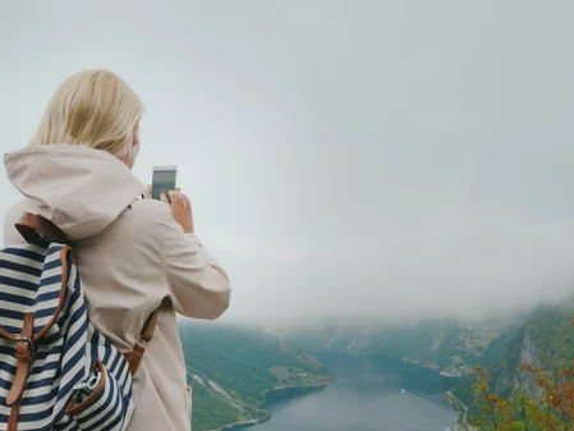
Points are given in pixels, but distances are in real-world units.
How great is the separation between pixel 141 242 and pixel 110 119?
0.33 m

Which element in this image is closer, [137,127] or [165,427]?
[165,427]

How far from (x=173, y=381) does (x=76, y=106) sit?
72cm

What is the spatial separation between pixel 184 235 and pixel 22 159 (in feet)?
1.29

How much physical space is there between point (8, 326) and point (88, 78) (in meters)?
0.63

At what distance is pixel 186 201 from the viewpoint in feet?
4.57

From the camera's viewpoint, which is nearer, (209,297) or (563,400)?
(209,297)

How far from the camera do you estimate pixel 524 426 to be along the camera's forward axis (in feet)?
26.7

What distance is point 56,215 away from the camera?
0.93 meters

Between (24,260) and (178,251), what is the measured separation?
0.31 m

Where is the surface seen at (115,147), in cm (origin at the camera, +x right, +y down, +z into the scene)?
(-43, -17, 114)

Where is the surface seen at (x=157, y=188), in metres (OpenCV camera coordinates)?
(-0.41, -0.09, 1.45)

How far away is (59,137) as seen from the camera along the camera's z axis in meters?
1.10

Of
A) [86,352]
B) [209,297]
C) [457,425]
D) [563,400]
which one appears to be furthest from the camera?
[457,425]

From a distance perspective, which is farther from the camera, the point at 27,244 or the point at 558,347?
the point at 558,347

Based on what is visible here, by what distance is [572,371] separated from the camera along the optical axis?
21.2ft

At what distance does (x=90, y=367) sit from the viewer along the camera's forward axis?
0.92 m

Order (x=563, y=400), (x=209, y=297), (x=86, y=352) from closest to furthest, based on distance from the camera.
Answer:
(x=86, y=352)
(x=209, y=297)
(x=563, y=400)

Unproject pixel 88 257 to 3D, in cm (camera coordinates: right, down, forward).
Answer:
(-44, 9, 101)

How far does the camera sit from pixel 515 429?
25.4 ft

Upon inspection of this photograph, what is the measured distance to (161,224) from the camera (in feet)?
3.48

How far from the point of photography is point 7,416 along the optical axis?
2.79 ft

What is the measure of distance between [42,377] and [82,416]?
11cm
